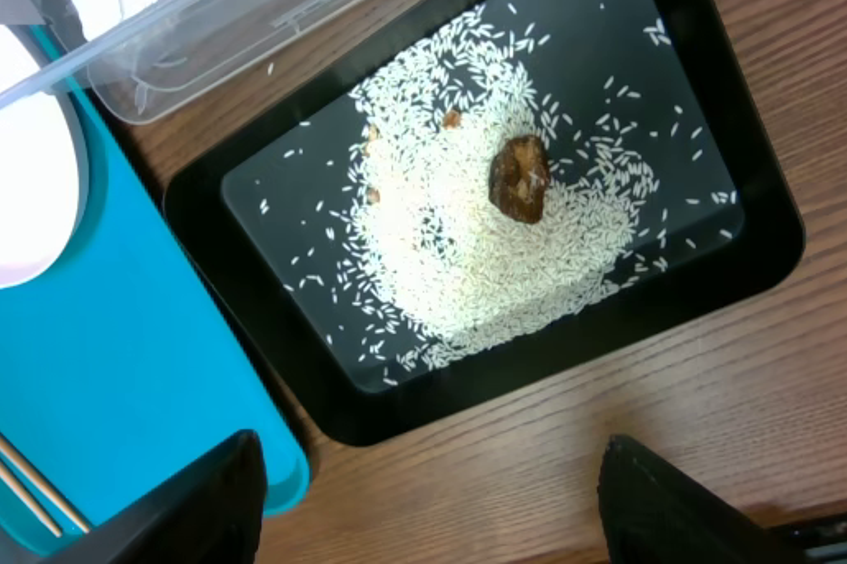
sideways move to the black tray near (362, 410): left by 4.4 cm
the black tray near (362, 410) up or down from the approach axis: down
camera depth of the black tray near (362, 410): 34.1 cm
